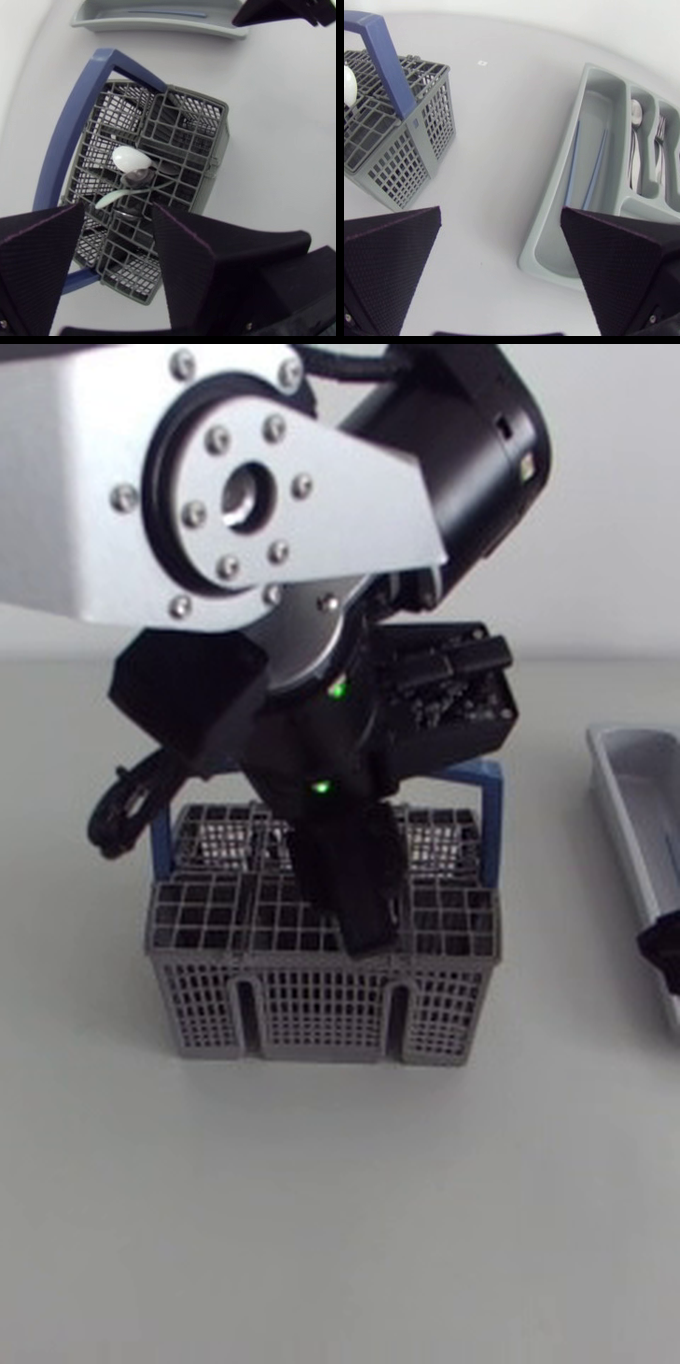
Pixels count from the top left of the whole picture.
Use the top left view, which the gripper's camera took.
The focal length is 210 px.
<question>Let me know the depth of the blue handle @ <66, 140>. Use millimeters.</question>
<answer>Roughly 110 millimeters</answer>
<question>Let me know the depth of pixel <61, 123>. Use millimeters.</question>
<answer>Roughly 112 millimeters</answer>
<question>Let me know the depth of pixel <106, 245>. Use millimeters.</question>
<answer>Roughly 208 millimeters</answer>
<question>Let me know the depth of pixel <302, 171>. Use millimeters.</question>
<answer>Roughly 255 millimeters</answer>
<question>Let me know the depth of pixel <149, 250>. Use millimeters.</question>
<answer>Roughly 195 millimeters</answer>
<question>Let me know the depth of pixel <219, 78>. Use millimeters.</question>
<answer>Roughly 298 millimeters</answer>
